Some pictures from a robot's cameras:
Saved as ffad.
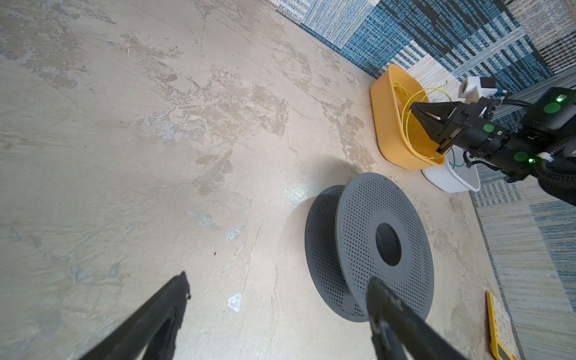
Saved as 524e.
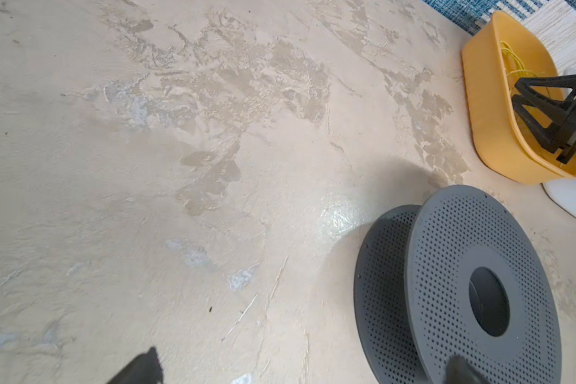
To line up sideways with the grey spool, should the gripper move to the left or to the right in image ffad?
Right.

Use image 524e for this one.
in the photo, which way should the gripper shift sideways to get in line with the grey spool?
Right.

